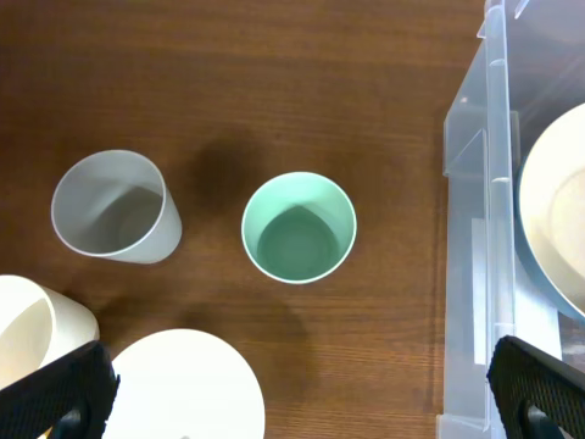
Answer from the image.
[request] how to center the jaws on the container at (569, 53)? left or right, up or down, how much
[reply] Right: 20.3 cm, then up: 5.5 cm.
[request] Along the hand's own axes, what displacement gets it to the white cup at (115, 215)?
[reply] Left: 16.2 cm, then down: 7.1 cm, then forward: 23.1 cm.
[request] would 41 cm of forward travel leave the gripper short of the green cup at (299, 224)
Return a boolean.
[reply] False
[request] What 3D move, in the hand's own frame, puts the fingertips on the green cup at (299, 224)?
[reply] Left: 0.7 cm, then down: 8.3 cm, then forward: 23.8 cm.
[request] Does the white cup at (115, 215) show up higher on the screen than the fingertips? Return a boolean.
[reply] True.
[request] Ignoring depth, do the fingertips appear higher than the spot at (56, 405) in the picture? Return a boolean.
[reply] True.
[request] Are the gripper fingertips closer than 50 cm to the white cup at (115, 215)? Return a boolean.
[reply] True
